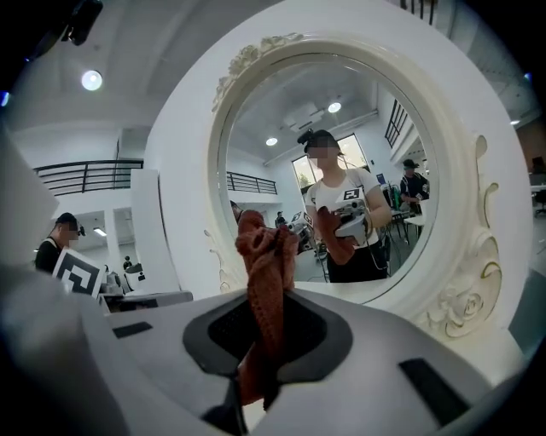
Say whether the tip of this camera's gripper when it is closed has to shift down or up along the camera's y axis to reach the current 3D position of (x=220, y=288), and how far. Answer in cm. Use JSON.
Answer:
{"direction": "down", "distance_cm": 16.2}

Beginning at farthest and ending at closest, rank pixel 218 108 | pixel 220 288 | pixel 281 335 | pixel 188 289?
pixel 188 289
pixel 220 288
pixel 218 108
pixel 281 335

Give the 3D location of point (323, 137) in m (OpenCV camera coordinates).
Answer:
(0.289, -0.478, 0.634)

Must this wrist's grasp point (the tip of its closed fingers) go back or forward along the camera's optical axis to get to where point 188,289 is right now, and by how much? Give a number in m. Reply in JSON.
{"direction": "forward", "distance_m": 0.614}

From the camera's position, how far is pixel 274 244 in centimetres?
10.0

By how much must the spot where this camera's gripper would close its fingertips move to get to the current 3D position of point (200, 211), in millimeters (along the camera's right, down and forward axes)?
(-228, -83, 274)

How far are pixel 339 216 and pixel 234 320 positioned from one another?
0.31 metres

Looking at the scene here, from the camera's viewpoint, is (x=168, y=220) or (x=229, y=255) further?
(x=168, y=220)

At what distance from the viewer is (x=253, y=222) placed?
0.11 meters

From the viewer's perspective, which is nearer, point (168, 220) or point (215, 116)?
point (215, 116)

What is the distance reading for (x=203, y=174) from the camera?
1.071 feet

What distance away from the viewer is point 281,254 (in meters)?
0.10

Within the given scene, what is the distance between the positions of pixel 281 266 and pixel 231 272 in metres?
0.26

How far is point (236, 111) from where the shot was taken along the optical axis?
30.0 cm

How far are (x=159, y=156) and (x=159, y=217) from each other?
544mm

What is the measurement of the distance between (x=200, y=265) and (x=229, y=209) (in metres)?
0.28

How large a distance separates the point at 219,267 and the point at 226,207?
0.586 feet

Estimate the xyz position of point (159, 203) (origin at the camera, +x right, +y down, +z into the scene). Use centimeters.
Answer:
(-93.7, -14.0, 85.9)

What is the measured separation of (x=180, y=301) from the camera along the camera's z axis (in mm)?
141

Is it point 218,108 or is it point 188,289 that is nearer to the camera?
point 218,108

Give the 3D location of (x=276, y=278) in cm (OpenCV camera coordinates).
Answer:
(0.3, 4.1, 8.7)

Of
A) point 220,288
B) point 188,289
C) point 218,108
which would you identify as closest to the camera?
point 218,108

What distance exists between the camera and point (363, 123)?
422.5 centimetres

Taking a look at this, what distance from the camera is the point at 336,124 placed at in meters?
4.59

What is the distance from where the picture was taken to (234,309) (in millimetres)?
67

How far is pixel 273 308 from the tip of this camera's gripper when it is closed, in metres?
0.03

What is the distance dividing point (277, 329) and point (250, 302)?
2.6 cm
